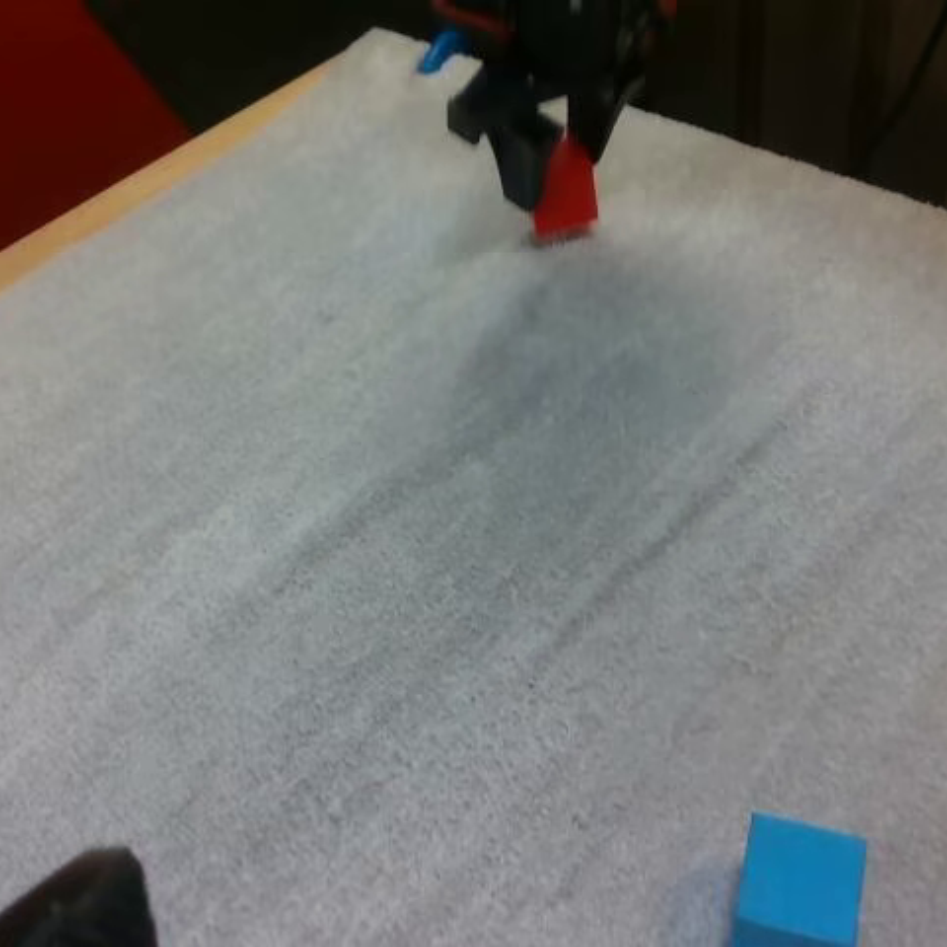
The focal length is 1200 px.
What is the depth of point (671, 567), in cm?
49.4
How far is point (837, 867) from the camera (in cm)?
38.4
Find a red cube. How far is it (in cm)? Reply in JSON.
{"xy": [563, 192], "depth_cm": 62.6}
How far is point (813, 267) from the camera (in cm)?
61.3
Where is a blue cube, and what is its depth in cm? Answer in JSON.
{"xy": [800, 880], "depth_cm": 38.3}
